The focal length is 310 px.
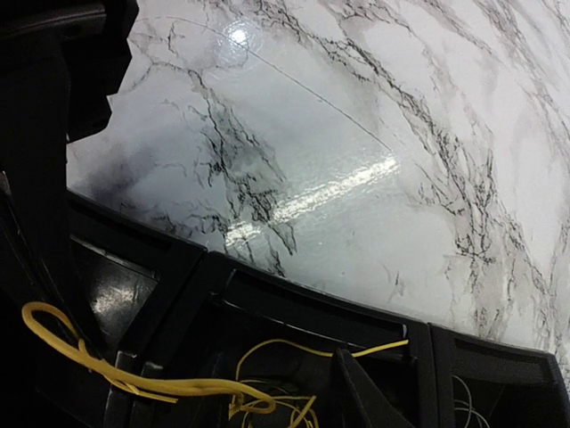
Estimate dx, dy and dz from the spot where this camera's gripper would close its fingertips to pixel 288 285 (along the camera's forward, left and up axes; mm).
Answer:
(47, -4, 17)

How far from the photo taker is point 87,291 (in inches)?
6.72

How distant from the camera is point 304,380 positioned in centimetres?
16.6

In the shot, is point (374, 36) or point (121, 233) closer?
point (121, 233)

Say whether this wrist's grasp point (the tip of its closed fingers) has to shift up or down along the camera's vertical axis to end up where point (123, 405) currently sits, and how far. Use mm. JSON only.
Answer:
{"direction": "down", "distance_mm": 22}

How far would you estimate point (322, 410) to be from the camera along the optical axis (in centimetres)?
16.2

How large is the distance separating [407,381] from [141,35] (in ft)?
0.899

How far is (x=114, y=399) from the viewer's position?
0.091 m

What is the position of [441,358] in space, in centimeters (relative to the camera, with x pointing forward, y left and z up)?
(12.3, -8.0, -7.1)

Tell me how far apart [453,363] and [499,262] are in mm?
91

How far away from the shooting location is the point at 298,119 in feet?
0.593

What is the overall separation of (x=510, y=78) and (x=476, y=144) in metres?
0.081

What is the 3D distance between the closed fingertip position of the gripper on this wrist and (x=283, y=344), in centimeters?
7.9

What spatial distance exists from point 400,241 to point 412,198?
27 millimetres

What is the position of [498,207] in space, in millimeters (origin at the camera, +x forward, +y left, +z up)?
(175, -153, 3)

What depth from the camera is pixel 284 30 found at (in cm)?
18.7

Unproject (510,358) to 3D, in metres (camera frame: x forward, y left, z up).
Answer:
(0.136, -0.144, -0.091)

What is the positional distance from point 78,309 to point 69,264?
13 millimetres

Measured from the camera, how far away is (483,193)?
0.577 feet

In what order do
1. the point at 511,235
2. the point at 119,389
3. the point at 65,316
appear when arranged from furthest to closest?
the point at 511,235, the point at 119,389, the point at 65,316

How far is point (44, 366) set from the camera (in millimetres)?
165

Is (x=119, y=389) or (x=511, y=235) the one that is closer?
(x=119, y=389)

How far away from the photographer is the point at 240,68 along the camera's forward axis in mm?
184

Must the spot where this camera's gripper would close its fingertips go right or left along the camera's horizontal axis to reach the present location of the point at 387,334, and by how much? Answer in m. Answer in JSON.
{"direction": "right", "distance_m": 0.052}

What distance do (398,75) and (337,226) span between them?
0.366 ft

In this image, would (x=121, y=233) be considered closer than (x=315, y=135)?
Yes

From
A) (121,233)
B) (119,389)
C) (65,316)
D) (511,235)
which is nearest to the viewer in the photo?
(65,316)
